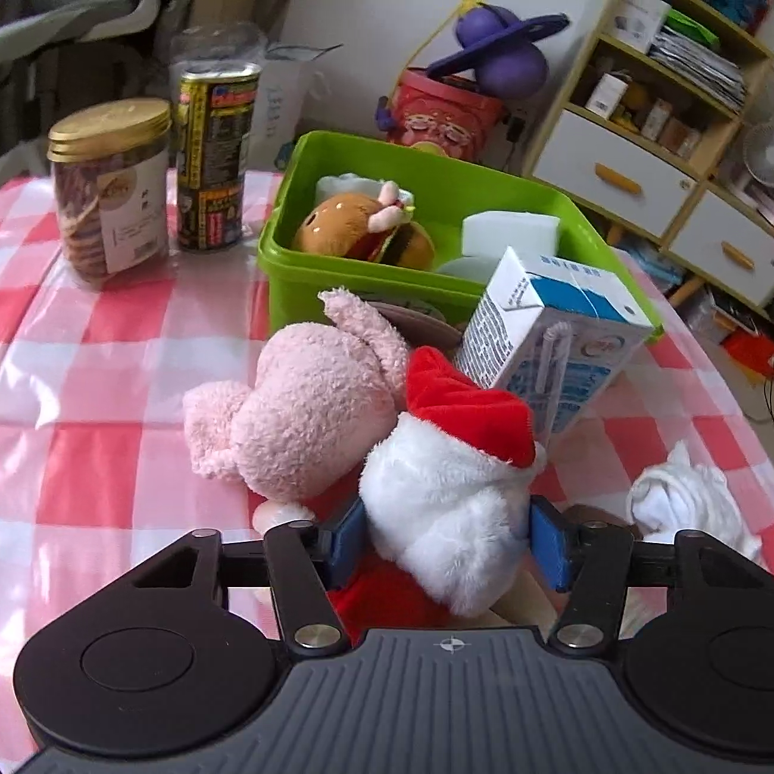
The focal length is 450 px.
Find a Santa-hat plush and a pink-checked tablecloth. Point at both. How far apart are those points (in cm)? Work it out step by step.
Santa-hat plush: at (453, 477), depth ≈ 12.4 cm
Pink-checked tablecloth: at (96, 358), depth ≈ 18.9 cm
Gap across the image ≈ 20.3 cm
Depth gap = 18.9 - 12.4 = 6.5 cm
Total distance = sqrt(gap across the image^2 + depth gap^2) = sqrt(20.3^2 + 6.5^2) = 21.3 cm
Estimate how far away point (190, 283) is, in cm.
24.5
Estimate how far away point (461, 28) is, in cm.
73.7
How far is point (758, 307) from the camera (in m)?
1.04
